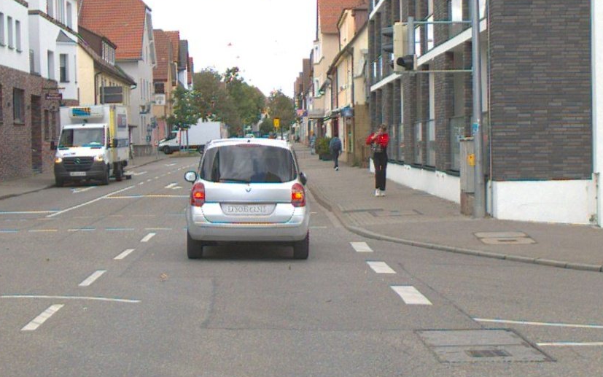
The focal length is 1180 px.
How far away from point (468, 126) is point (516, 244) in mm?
7447

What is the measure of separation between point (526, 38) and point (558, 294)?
9.66 meters

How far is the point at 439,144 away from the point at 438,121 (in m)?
0.55

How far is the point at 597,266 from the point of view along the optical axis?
1567cm

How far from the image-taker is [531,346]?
8.89 metres

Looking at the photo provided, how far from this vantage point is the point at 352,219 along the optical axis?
2197cm

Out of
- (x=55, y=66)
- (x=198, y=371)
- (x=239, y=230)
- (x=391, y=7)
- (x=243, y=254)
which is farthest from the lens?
(x=55, y=66)

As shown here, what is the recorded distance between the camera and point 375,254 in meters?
16.5

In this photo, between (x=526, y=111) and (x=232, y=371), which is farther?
(x=526, y=111)

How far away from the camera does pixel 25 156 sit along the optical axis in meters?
50.0

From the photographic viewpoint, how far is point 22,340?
8.98 m

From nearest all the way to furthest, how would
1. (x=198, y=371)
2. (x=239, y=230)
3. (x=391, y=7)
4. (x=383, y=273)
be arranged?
1. (x=198, y=371)
2. (x=383, y=273)
3. (x=239, y=230)
4. (x=391, y=7)

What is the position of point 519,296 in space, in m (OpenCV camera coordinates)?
(2.19, 1.03, 11.94)

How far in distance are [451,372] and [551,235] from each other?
37.0ft

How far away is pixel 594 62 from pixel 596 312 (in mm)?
11149

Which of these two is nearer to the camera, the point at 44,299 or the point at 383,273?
the point at 44,299

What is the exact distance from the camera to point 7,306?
11003mm

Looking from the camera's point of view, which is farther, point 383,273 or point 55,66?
point 55,66

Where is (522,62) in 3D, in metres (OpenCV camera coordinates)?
(3.94, -2.14, 21.06)

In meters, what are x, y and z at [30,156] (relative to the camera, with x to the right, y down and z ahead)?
(-11.85, -1.34, 51.25)

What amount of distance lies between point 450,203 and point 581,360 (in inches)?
677

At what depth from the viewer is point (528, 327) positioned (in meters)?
9.82

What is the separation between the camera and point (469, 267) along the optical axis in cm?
1506
